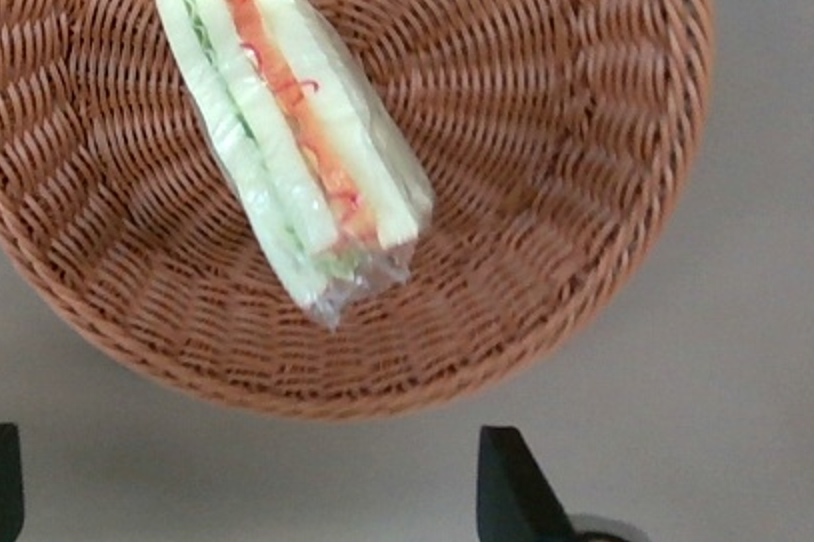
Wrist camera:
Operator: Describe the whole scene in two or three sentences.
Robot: A sandwich in clear wrapping, with pale bread and green and orange-red fillings, lies in a round brown woven basket. The basket sits on a plain grey surface. Dark gripper fingers show at the bottom edge of the photo.
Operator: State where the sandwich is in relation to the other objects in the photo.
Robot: The sandwich is inside the round woven basket.
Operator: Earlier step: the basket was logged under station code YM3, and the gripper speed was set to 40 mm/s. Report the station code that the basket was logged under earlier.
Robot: YM3
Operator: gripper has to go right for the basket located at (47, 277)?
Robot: No
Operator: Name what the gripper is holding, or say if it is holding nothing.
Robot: Nothing; the gripper is empty.
